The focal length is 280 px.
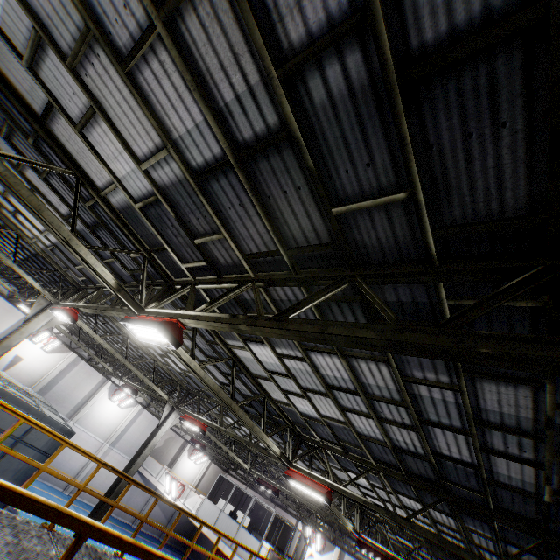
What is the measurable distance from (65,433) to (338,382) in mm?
17408

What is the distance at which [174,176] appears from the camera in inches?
168

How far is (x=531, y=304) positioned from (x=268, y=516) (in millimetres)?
36546

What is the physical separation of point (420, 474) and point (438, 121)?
8.69 meters

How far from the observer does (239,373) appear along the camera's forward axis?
9.00 m

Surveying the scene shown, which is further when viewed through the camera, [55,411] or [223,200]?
[55,411]

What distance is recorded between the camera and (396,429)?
6.36 meters

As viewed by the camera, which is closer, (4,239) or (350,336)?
(350,336)

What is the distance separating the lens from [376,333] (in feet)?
8.98

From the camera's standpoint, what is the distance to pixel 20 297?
15914 millimetres

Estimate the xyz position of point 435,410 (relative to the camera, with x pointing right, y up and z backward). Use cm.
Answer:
(283, -238, -509)

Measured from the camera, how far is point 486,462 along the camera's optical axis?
5.44m

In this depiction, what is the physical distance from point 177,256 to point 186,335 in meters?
4.06

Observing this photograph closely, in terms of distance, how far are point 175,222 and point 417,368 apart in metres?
4.86

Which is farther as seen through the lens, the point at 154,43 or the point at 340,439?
the point at 340,439

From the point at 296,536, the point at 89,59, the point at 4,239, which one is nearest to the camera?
the point at 89,59

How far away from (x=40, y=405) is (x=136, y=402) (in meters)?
11.6

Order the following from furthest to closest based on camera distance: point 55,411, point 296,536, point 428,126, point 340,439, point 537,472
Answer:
point 296,536 → point 55,411 → point 340,439 → point 537,472 → point 428,126

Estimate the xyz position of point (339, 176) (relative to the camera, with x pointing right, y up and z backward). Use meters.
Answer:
(0.63, 1.11, -2.99)

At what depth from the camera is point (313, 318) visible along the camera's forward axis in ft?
16.4

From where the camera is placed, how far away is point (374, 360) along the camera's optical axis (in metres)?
4.83

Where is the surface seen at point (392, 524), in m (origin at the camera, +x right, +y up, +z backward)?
(5.28, -11.48, -13.15)

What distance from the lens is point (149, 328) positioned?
17.2 feet
